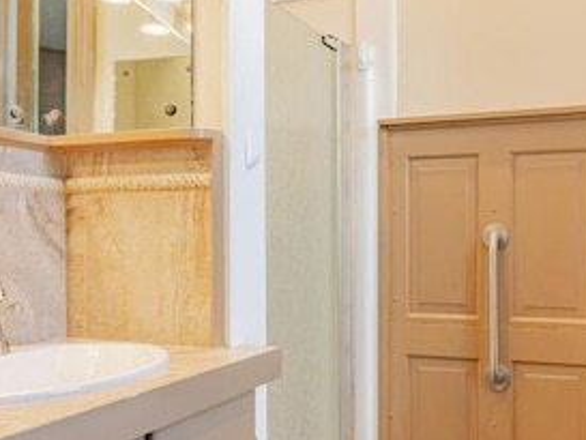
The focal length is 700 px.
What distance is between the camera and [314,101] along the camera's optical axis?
87.2 inches

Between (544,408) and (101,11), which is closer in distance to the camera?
(101,11)

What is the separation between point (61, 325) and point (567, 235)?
151 cm

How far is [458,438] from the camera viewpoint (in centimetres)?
232

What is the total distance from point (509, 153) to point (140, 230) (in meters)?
1.28

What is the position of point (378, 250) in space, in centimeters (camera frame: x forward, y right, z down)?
(241, 30, 10)

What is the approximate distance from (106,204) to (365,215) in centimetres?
107

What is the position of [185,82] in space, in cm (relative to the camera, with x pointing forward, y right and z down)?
(155, -23, -30)

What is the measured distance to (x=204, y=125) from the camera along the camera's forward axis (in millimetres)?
1514

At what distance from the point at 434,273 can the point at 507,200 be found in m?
0.35

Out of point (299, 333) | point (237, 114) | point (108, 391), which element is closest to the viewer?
point (108, 391)

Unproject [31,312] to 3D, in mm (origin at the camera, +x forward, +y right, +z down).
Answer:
(1541, -555, 195)

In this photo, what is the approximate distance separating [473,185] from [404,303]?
0.47m

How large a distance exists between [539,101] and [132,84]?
52.8 inches

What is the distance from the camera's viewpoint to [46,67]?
1612 mm

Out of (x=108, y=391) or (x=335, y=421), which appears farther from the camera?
(x=335, y=421)

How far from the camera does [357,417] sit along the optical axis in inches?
95.2

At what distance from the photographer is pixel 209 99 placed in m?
1.52

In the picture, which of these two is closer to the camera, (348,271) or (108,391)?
(108,391)

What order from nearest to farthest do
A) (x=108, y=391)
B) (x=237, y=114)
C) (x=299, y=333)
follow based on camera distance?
1. (x=108, y=391)
2. (x=237, y=114)
3. (x=299, y=333)

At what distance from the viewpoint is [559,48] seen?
2.22m

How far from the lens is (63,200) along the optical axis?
1630 millimetres

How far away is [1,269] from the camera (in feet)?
4.83
